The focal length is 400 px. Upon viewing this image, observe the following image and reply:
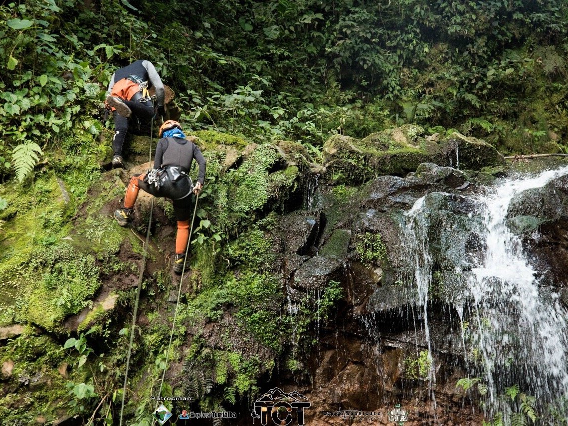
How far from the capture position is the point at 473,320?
5.23m

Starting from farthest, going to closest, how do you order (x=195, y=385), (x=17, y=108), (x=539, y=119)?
(x=539, y=119), (x=17, y=108), (x=195, y=385)

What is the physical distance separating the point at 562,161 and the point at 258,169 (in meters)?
7.15

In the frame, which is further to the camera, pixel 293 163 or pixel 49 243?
pixel 293 163

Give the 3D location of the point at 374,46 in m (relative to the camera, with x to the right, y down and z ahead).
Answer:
(2.80, -5.19, 12.46)

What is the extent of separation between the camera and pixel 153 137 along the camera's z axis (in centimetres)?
715

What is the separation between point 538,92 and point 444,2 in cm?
397

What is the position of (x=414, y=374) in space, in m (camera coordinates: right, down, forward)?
(1.74, 2.15, 5.34)

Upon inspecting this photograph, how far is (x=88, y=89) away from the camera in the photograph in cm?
652

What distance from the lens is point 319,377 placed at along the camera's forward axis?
5.53 meters

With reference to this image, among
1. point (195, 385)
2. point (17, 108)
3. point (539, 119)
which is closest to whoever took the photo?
point (195, 385)

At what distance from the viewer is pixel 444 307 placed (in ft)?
17.5

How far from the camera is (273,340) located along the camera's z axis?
533cm

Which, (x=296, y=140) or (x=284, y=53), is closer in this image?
(x=296, y=140)

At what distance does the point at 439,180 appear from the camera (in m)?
7.01

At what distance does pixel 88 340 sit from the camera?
4888 millimetres

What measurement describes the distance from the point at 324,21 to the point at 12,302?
38.4ft

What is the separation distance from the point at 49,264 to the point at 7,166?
1694 millimetres

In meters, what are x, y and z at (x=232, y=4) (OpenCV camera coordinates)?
(-1.63, -6.58, 12.62)

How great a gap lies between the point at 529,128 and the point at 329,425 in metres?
9.89

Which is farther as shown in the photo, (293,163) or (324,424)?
(293,163)

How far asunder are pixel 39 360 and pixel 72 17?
7.06 meters

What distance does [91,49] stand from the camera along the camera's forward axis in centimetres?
832
